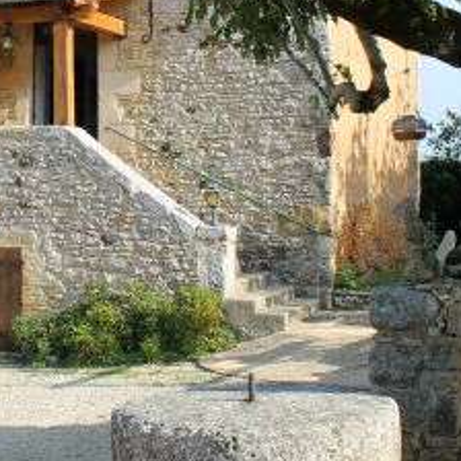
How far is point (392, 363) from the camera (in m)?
7.098
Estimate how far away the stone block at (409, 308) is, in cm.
711.3
